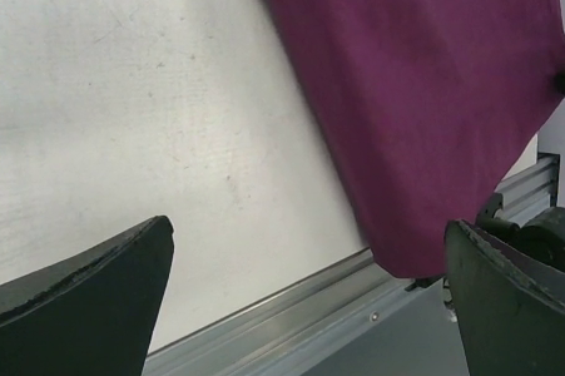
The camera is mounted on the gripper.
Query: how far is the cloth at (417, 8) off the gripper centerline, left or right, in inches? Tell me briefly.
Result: The TCP must translate sideways to align with the cloth at (417, 8), by 2.7 inches right.
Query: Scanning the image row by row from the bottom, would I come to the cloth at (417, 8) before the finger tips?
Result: No.
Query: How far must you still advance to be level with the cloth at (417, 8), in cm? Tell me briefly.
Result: To be level with the cloth at (417, 8), the gripper must still advance 24.9 centimetres.
